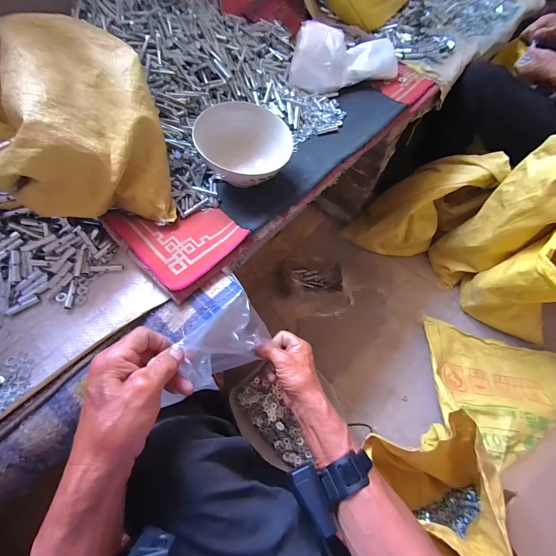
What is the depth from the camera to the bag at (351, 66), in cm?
60.6
